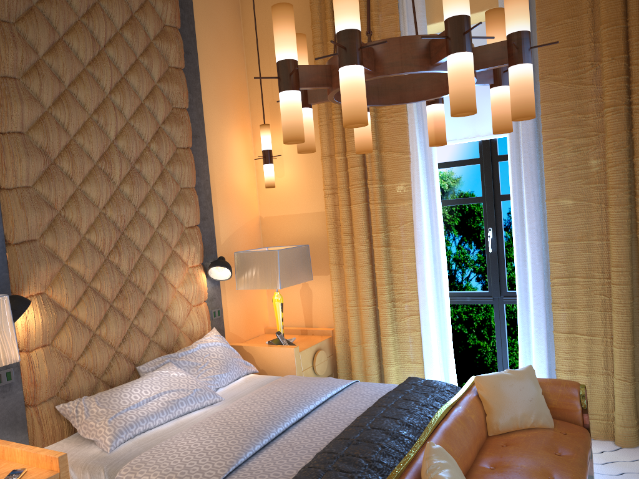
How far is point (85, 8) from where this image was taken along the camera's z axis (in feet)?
11.1

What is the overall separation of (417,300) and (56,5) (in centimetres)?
307

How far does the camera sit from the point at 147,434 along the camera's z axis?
121 inches

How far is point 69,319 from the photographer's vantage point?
10.5ft

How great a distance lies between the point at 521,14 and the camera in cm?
203

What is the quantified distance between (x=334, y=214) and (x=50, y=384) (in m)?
2.38

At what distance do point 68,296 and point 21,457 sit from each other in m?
0.93

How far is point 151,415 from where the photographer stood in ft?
10.1

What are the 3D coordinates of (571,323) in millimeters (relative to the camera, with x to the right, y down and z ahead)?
(1692, 486, 3717)

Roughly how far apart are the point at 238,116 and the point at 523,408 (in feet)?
10.7

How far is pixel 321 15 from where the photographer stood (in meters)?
4.36

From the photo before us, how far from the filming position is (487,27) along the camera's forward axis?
7.96 feet

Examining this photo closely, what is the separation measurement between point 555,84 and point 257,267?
2433mm

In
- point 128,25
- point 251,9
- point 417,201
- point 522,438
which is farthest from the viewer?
point 251,9

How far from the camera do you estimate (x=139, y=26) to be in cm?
375

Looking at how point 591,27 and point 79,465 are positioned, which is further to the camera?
point 591,27

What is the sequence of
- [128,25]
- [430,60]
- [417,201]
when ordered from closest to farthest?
[430,60], [128,25], [417,201]

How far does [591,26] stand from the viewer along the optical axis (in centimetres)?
348

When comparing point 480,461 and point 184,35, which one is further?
point 184,35

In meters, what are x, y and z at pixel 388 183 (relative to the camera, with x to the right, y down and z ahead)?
(0.53, -0.52, 4.22)

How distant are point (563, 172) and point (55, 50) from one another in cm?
323

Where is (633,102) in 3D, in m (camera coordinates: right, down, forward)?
(1.91, -0.90, 3.37)

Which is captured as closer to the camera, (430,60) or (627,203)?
(430,60)
